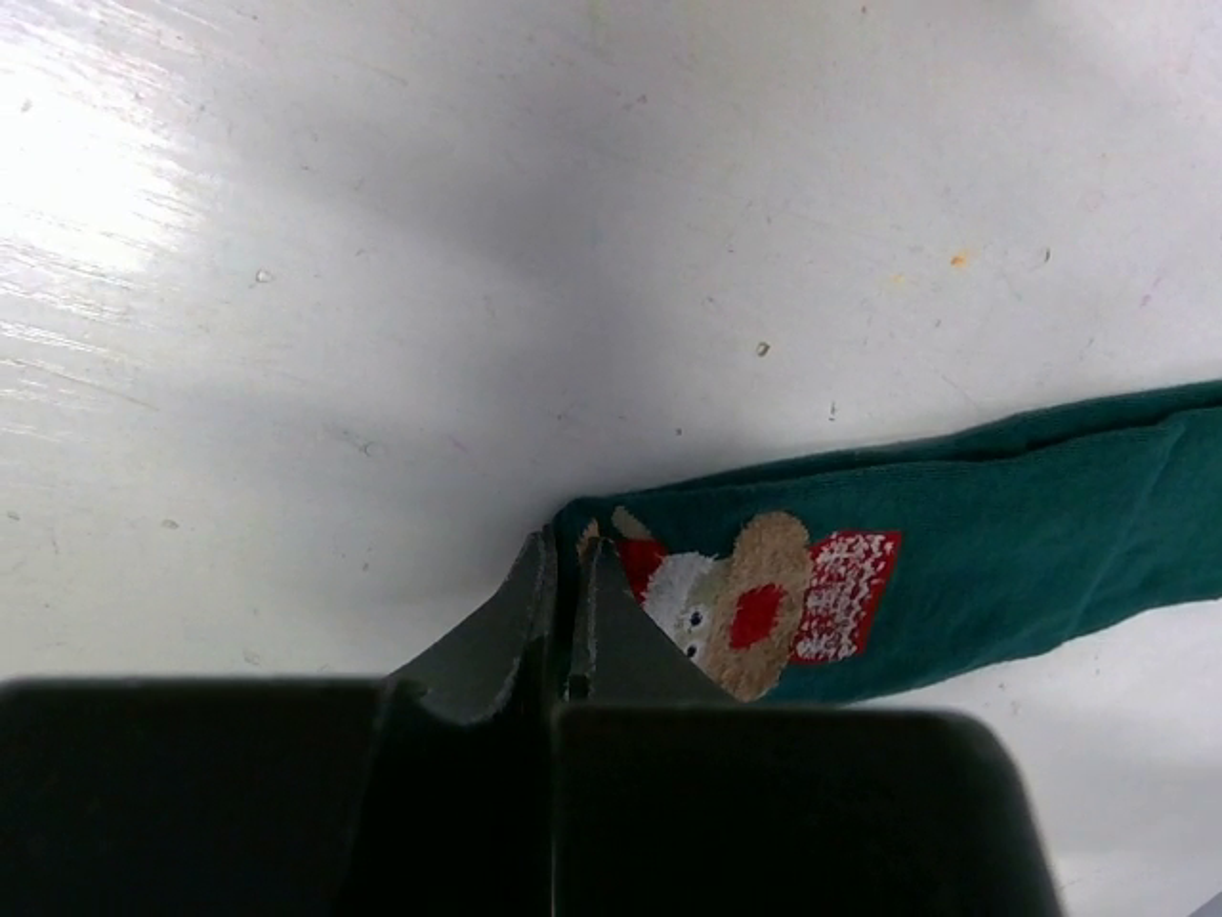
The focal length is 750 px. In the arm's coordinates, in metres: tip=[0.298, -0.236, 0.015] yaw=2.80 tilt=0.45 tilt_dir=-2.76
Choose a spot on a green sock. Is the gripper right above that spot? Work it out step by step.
Green sock: pixel (1012, 526)
Spot straight below the gripper: (566, 526)
Offset right in the picture: about 0.111 m
Offset up in the picture: about -0.018 m
Picture right, in the arm's axes = (cos(yaw), sin(yaw)) = (cos(2.80), sin(2.80)) = (-0.942, 0.335)
Picture up, in the arm's axes = (-sin(yaw), cos(yaw)) = (-0.335, -0.942)
Move = offset right * picture right + offset up * picture up = 0.111 * (-0.942, 0.335) + (-0.018) * (-0.335, -0.942) = (-0.099, 0.054) m
Target = tip + move = (0.298, -0.236) + (-0.099, 0.054) = (0.199, -0.182) m
Distance to move = sqrt((-0.099)^2 + 0.054^2) = 0.113 m
Lined up (within 0.02 m)? 0.113 >= 0.02, so no
